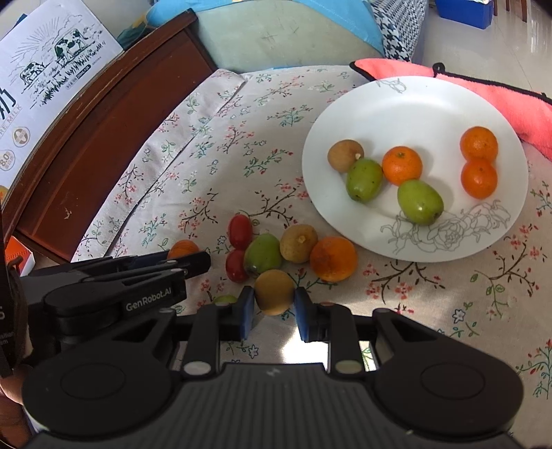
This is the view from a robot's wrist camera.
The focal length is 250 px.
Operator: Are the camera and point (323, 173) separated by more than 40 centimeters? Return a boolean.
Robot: False
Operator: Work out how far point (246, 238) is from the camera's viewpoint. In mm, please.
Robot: 210
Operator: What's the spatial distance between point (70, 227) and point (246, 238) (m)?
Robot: 0.285
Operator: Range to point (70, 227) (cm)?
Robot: 29.0
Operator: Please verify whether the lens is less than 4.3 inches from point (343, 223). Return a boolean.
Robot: False
